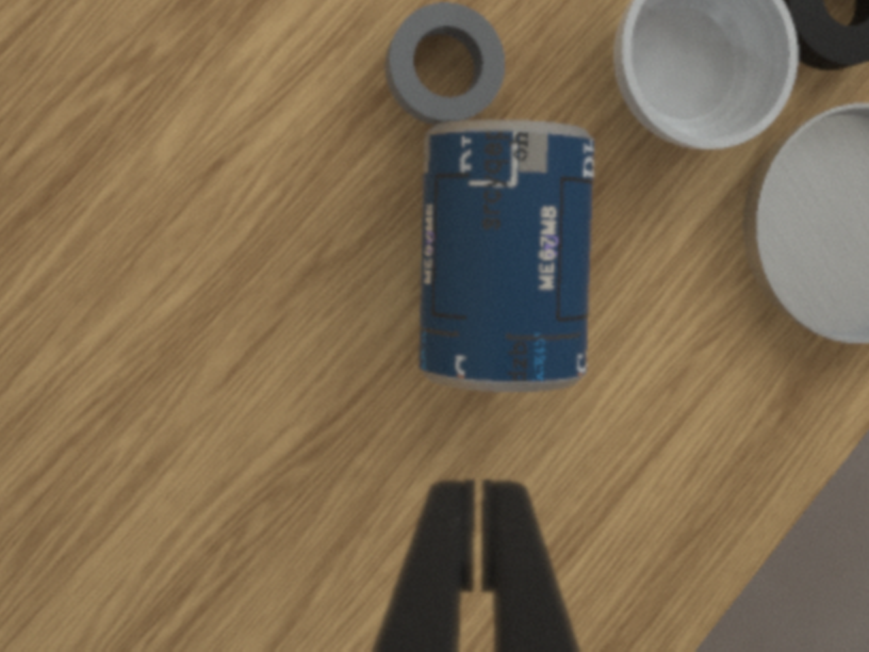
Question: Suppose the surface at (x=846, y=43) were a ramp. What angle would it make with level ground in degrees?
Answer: ~0 degrees

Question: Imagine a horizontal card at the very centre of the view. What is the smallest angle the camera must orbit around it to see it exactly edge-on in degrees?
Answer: ~78 degrees

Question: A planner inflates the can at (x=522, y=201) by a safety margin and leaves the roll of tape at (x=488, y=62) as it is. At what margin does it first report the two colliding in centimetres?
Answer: ~0.4cm

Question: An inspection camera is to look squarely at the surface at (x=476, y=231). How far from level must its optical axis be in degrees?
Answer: ~56 degrees

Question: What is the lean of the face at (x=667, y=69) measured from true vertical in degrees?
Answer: ~90 degrees

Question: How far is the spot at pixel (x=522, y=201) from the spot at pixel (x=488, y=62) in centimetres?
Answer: ~8.4cm

